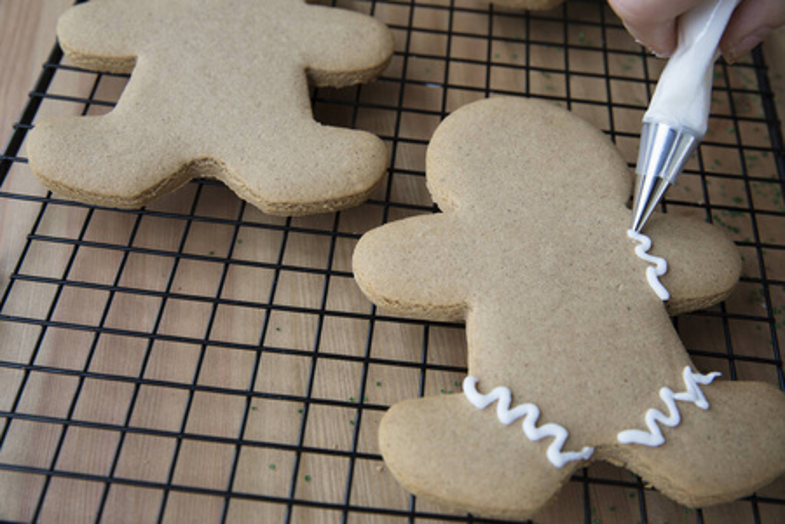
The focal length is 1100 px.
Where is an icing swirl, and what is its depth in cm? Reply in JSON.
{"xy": [527, 421], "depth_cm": 30.3}
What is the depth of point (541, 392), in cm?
30.8
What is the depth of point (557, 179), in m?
0.346
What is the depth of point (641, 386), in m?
0.311
